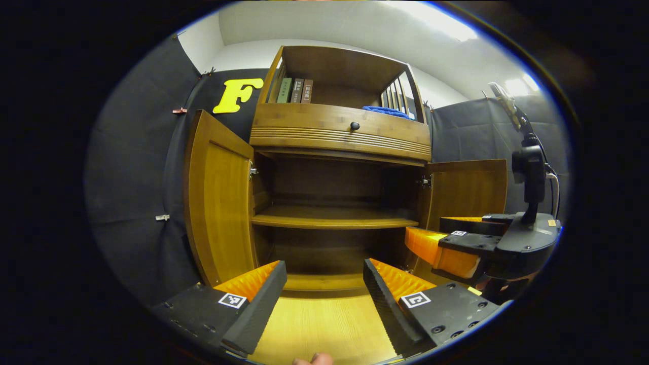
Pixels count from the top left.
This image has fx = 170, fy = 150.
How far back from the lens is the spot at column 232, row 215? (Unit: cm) 28.9
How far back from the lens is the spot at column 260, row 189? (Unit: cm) 55.5
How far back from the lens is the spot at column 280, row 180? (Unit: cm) 78.7
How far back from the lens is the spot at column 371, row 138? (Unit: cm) 43.4
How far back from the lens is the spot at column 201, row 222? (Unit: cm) 15.8
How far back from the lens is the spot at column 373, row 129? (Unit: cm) 43.5
